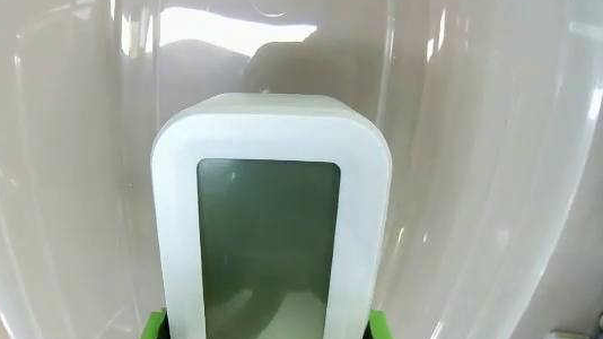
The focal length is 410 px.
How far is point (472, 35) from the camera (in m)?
0.163
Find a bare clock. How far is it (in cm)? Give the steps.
Position in the image: (272, 287)
Endpoints: (162, 263), (375, 272)
Size in the image = sqrt((375 - 162)^2 + (272 - 263)^2) = 213 px
True size: about 6.1 cm
Distance from the camera = focal length * true size / size in the image = 410 * 6.1 / 213 = 11.7 cm
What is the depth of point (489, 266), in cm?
21.6
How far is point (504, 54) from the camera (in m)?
0.164
